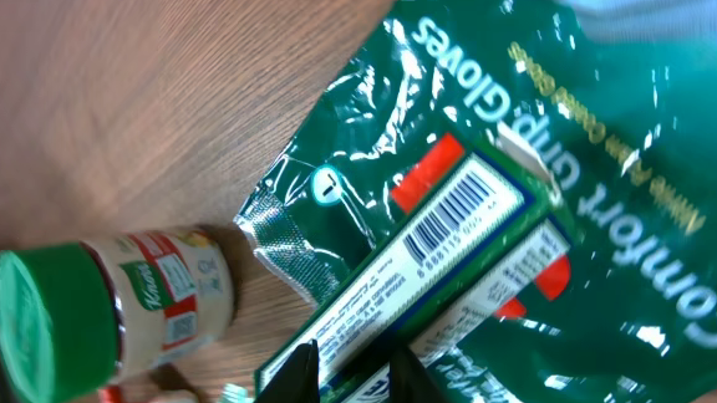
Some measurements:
How far does the hand need to go straight ahead to be even with the package at <590, 358>? Roughly is fine.
About 1 cm, forward only.

The gripper needs to line up with the package at <590, 358>; what side-to-side move does that take? Roughly is fine.
Probably 6 cm to the right.

